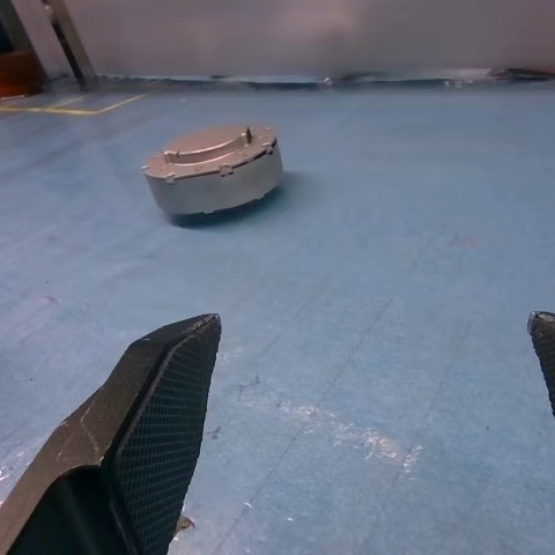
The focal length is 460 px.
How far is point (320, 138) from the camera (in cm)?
44.0
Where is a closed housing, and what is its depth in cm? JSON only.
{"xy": [216, 191], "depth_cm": 31.3}
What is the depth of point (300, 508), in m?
0.145
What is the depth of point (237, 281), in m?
0.256
